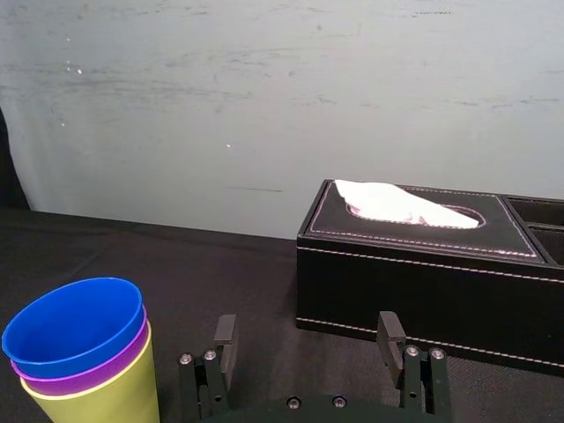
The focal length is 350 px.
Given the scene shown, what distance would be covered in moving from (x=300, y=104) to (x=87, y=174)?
0.546 meters

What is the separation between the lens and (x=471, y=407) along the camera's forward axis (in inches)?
9.43

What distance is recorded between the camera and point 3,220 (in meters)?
0.505

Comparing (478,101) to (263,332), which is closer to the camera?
(263,332)

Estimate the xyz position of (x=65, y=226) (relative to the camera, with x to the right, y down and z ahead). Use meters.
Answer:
(-0.312, 0.013, 0.488)

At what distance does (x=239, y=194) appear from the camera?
2.421ft

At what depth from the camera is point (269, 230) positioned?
0.759 m

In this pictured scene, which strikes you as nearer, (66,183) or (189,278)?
(189,278)

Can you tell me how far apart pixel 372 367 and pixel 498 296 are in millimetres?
107

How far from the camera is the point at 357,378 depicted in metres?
0.262

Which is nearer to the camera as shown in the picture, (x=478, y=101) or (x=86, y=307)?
(x=86, y=307)

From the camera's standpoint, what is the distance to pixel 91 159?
79.9cm

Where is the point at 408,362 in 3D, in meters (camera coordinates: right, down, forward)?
(0.052, 0.062, 0.147)

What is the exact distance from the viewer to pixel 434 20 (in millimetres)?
512

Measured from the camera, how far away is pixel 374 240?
10.21 inches

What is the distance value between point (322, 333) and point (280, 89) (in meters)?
0.459

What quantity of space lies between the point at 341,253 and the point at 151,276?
22.7 cm

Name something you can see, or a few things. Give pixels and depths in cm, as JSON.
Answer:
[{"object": "black tissue box", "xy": [423, 265], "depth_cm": 24.9}, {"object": "blue cup", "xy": [75, 321], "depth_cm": 20.7}]
